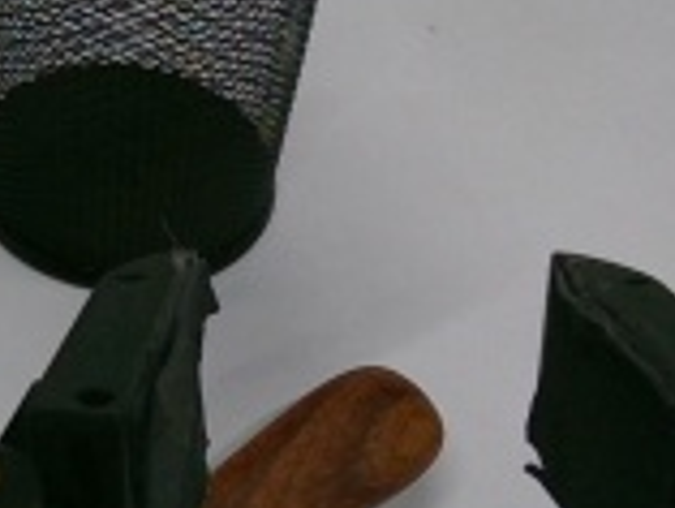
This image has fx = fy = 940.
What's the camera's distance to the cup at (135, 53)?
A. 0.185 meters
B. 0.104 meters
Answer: A.
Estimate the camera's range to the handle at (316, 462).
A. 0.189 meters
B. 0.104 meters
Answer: A.
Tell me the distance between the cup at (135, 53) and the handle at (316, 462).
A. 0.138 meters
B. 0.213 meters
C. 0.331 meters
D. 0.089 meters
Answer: D.
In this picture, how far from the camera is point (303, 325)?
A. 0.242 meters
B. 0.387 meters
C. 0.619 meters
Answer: A.
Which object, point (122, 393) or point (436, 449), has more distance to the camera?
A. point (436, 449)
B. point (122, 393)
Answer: A.
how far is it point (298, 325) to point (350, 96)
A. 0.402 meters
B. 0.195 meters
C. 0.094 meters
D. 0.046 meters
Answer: C.
